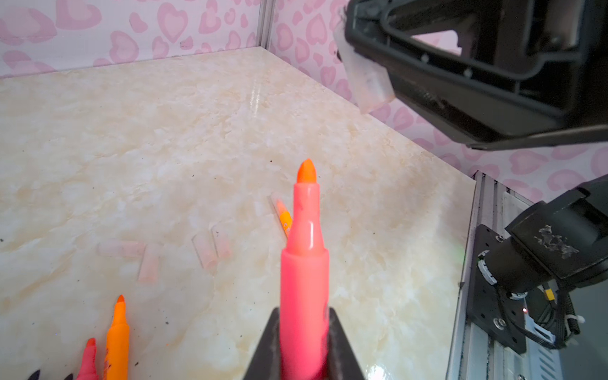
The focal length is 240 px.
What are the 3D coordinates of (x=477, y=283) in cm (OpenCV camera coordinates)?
(24.8, 12.4, 34.4)

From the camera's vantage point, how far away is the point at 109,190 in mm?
291

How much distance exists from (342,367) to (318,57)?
0.778 meters

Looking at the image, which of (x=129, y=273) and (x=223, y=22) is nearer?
(x=129, y=273)

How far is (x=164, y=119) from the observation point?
1.316ft

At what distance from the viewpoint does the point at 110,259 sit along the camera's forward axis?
242mm

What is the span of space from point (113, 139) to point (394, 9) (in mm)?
400

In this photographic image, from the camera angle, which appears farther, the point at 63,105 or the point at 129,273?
the point at 63,105

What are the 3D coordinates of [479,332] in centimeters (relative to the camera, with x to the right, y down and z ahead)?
(22.3, 16.8, 30.8)

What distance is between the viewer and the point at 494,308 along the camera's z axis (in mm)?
325

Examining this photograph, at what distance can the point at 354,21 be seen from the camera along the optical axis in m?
0.092

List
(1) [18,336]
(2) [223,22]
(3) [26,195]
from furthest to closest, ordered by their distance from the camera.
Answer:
(2) [223,22]
(3) [26,195]
(1) [18,336]

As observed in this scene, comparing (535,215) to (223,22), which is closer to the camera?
(535,215)

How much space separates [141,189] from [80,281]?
113 millimetres

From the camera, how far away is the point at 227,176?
357 mm

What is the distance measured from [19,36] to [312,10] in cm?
61.3

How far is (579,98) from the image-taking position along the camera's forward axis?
76 millimetres

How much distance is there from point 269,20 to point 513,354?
0.889 m

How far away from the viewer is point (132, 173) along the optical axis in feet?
1.032

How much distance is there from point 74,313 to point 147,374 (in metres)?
0.084

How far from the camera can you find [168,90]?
0.455 metres

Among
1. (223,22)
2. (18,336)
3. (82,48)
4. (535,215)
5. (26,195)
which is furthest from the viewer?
(223,22)

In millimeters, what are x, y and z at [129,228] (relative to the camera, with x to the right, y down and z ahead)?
(-196, 40, 267)
